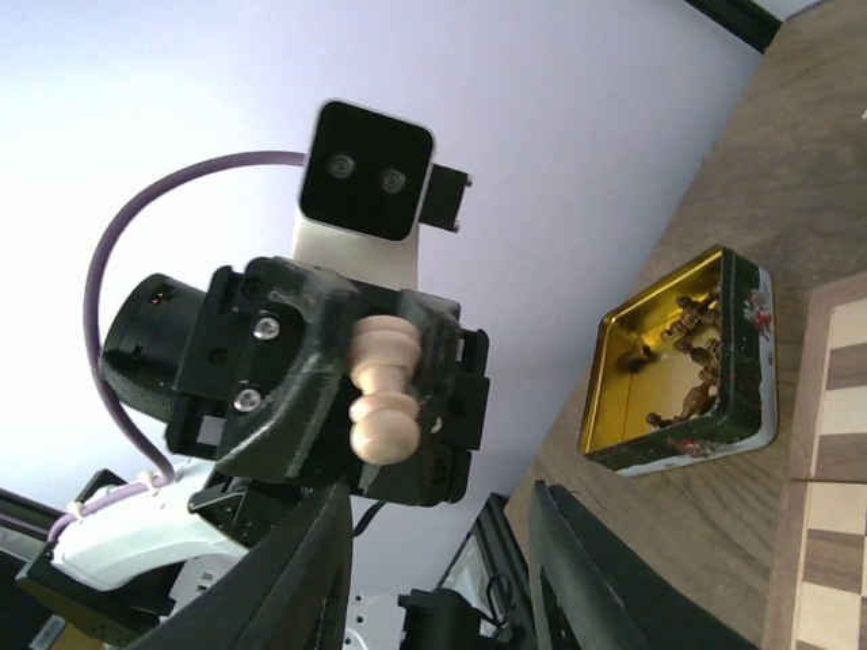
Gripper needs to face the checked wooden board seen at x=817, y=603. What's the shift across and up/down?
Answer:
right by 20.4 centimetres / down by 18.3 centimetres
With 5 centimetres more along my pointing direction, would I still be short of the checked wooden board seen at x=817, y=603? (Y/N)
Answer:
Y
